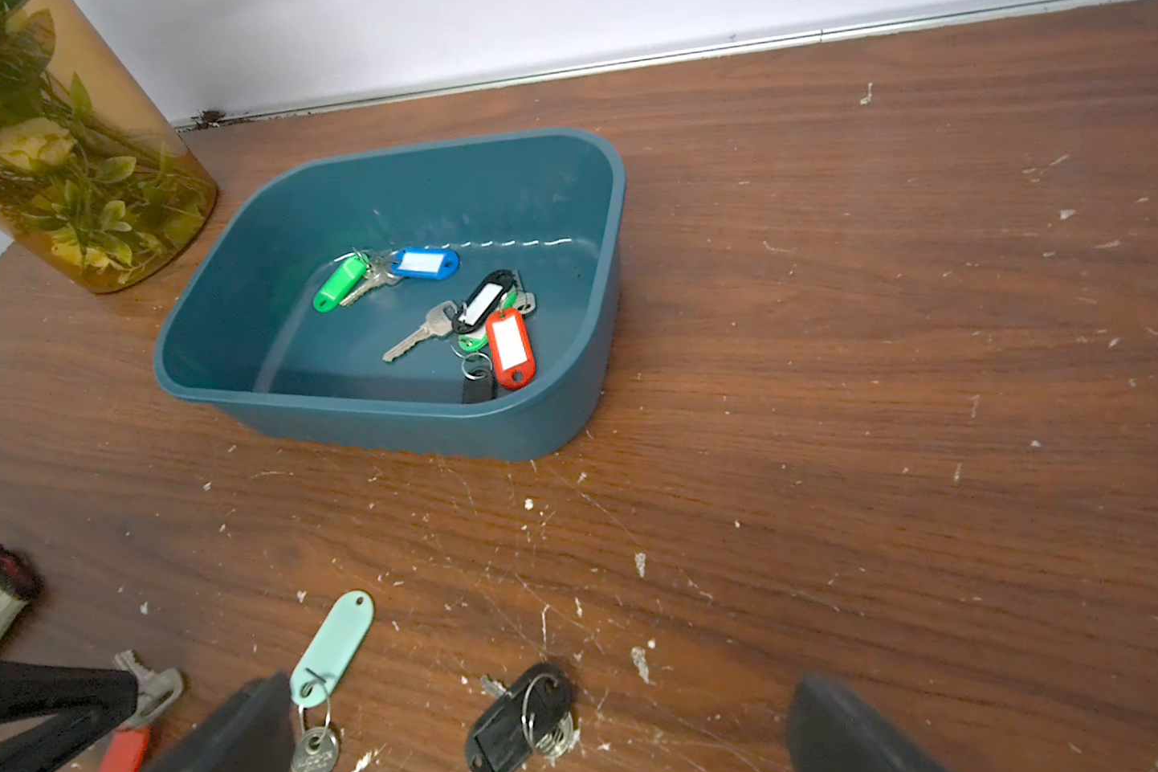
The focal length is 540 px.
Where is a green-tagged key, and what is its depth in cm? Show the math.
Pixel: (352, 269)
Opposite edges: (318, 310), (362, 257)
Apparent span = sqrt((362 - 318)^2 + (310 - 257)^2) = 69 px
Actual span ≈ 4.7 cm
Distance from the camera = focal length * actual span / apparent span = 540 * 4.7 / 69 = 36.8 cm
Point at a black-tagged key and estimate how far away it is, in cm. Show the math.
Pixel: (497, 751)
Opposite edges: (494, 701), (537, 741)
Apparent span = sqrt((537 - 494)^2 + (741 - 701)^2) = 59 px
Actual span ≈ 2.3 cm
Distance from the camera = focal length * actual span / apparent span = 540 * 2.3 / 59 = 21.1 cm
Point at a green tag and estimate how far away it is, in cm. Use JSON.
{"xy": [315, 677], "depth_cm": 24.7}
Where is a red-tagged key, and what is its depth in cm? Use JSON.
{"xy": [507, 326], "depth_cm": 31.0}
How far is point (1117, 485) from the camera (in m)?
0.200
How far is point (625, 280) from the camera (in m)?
0.321
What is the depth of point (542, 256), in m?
0.341
